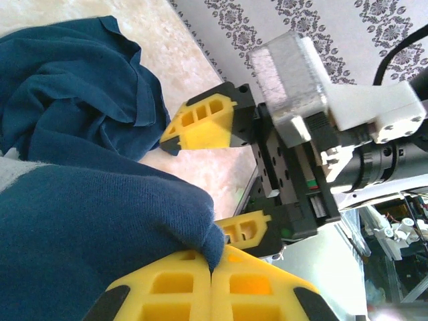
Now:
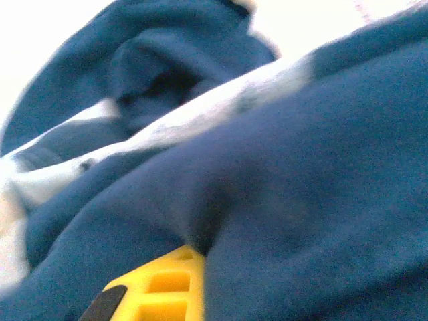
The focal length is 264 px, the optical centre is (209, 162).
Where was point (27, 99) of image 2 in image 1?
out of view
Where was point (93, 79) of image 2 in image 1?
out of view
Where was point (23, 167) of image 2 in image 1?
out of view
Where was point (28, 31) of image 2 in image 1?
out of view
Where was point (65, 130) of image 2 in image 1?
out of view
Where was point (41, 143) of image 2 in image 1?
out of view
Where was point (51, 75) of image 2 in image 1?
out of view
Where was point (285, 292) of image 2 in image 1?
on the gripper
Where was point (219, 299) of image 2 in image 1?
on the gripper
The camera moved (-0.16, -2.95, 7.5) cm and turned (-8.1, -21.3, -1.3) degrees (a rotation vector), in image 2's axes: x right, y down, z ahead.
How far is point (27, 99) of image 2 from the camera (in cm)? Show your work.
Match in image 1: out of view, so can't triangulate
Estimated depth ≈ 20.3 cm
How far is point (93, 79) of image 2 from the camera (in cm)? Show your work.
Match in image 1: out of view, so can't triangulate
Estimated depth ≈ 21.8 cm
